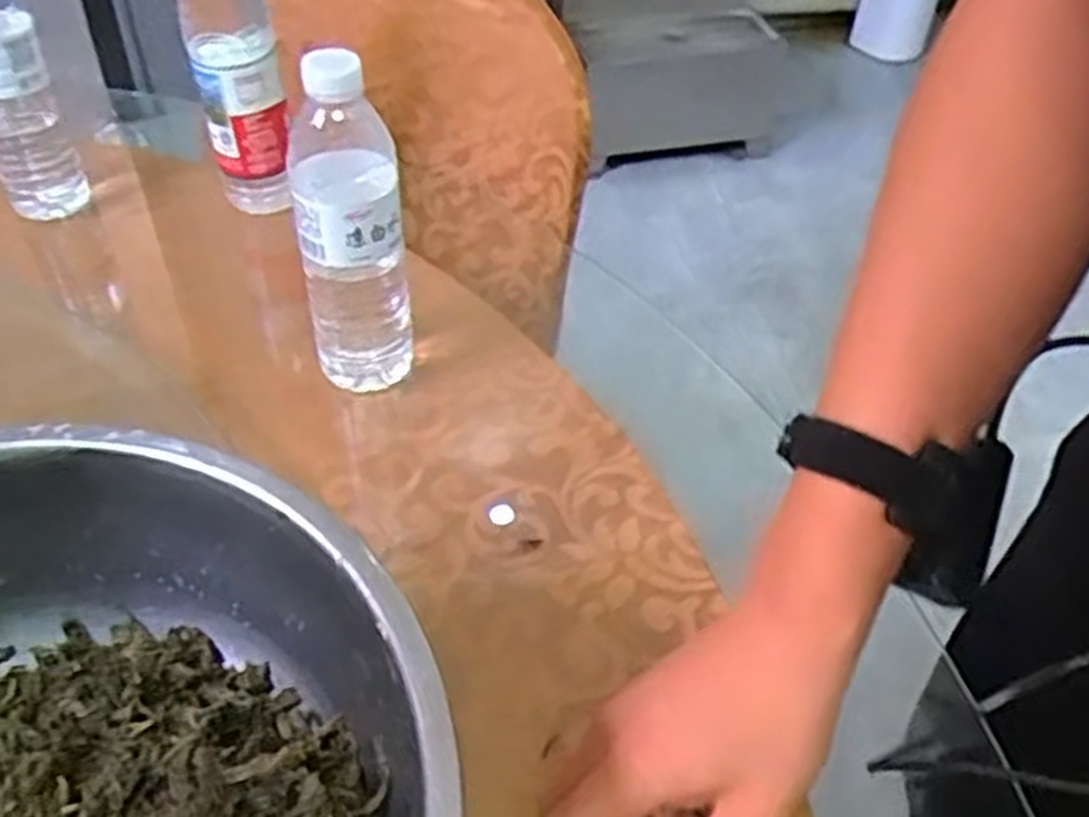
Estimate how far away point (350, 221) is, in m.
0.57
